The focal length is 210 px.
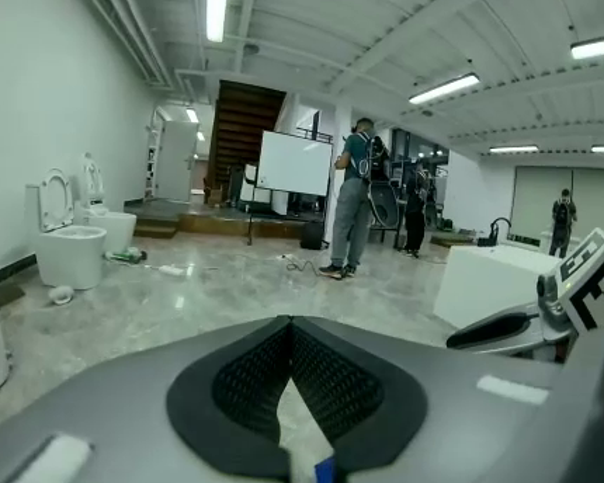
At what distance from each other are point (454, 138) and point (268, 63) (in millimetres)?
4615

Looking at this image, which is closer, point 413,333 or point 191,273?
point 413,333

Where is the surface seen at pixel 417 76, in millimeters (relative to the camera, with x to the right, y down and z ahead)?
(1765, -2389, 2378)

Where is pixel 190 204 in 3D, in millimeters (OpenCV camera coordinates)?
(-2354, -756, 4067)

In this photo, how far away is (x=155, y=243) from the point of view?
2.213 meters

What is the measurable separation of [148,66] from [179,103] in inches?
68.13

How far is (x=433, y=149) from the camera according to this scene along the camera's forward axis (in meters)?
5.689

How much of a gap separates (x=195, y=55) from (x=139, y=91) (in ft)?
3.614

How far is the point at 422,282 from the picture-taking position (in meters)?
2.224

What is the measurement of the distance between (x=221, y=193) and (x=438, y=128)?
5.221 meters

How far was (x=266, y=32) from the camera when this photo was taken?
1860mm

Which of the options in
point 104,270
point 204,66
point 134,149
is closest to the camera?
point 104,270

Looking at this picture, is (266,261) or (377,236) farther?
(377,236)

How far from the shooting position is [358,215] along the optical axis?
2.109 meters

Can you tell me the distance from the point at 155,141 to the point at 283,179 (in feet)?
11.611

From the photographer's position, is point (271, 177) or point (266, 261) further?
point (271, 177)

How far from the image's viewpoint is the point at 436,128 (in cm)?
407.8

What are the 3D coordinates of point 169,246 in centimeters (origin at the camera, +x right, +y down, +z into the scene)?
(-154.2, 8.4, 221.6)

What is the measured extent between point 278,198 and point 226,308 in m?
2.852

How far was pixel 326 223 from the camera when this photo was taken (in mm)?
3569

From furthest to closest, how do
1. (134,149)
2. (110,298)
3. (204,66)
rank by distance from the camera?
(134,149)
(204,66)
(110,298)

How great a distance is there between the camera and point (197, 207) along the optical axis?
3.873 meters

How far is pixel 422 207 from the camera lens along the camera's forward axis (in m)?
3.148
